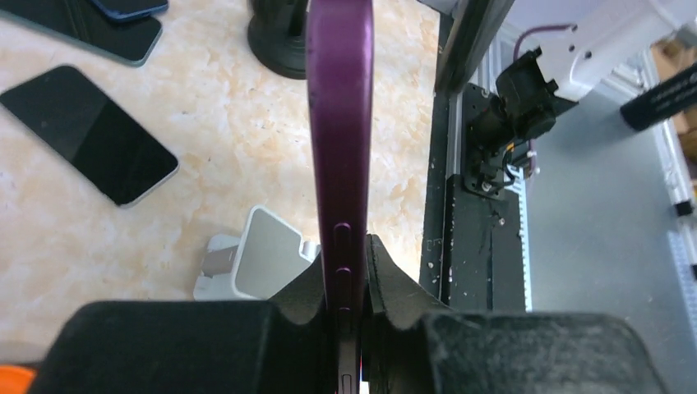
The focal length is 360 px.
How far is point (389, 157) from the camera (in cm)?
46.8
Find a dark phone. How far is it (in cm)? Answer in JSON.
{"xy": [59, 104], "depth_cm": 32.7}
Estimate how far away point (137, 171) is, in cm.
33.4
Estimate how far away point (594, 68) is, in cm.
37.2
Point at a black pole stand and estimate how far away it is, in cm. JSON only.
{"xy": [274, 36], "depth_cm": 44.3}
